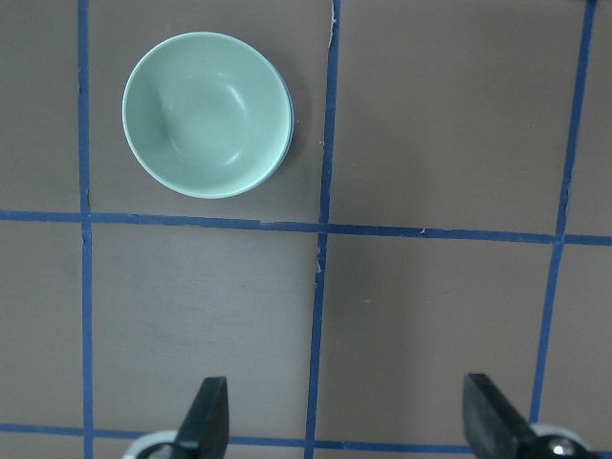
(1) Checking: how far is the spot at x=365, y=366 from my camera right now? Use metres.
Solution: It's 0.473 m away.
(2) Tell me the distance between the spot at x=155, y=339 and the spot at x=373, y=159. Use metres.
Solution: About 0.296 m apart.
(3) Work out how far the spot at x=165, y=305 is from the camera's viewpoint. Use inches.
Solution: It's roughly 18.3 in from the lens.
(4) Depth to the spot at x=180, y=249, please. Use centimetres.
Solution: Estimated at 45.7 cm.
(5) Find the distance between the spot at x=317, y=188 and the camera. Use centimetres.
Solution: Approximately 44.8 cm.
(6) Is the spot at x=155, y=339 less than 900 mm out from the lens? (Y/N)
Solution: Y.
